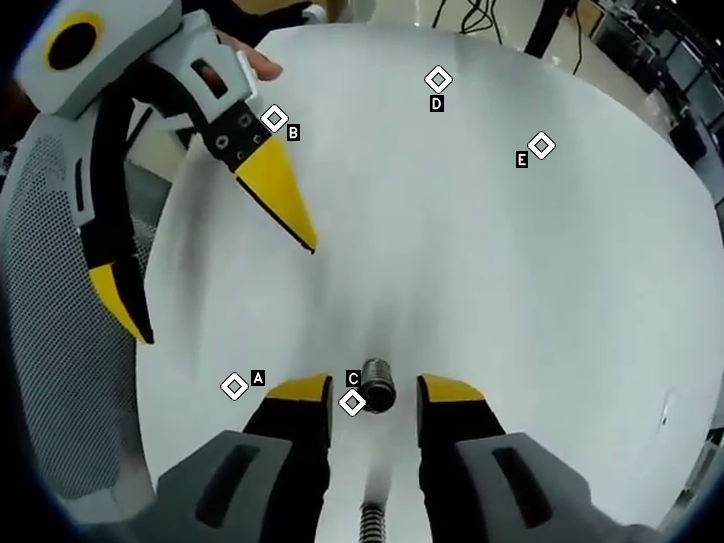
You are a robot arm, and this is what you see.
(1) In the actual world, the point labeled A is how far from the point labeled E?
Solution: 31.0 centimeters
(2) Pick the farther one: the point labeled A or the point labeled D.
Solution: the point labeled D
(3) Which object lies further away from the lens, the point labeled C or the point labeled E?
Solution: the point labeled E
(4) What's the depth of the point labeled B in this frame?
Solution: 18.9 centimeters
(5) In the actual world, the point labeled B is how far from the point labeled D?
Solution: 15.8 centimeters
